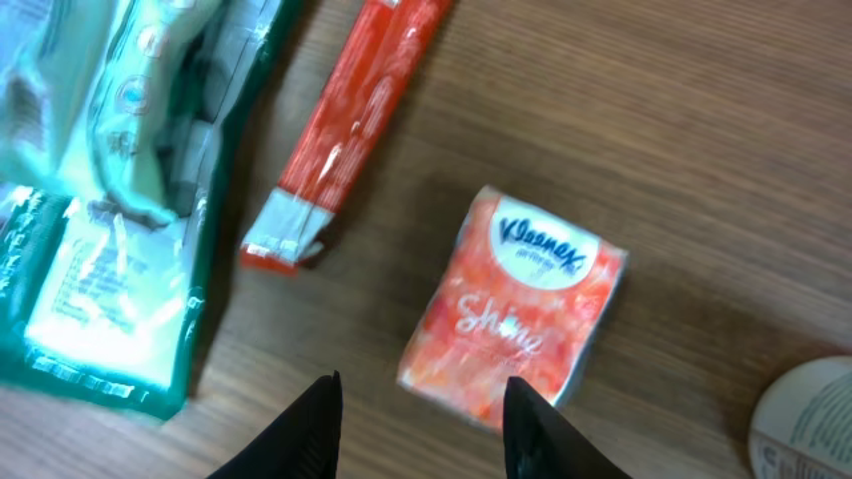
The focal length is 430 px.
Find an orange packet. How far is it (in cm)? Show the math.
Pixel: (394, 27)
Endpoints: (313, 114), (373, 146)
Apparent size = sqrt((373 - 313)^2 + (146 - 114)^2) = 68 px
Real size: about 2.6 cm
Depth = focal length * real size / apparent size = 430 * 2.6 / 68 = 16.4 cm
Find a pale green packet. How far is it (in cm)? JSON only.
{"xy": [104, 277], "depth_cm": 17.1}
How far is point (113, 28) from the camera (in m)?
0.142
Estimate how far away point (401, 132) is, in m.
0.175
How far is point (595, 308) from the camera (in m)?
0.136
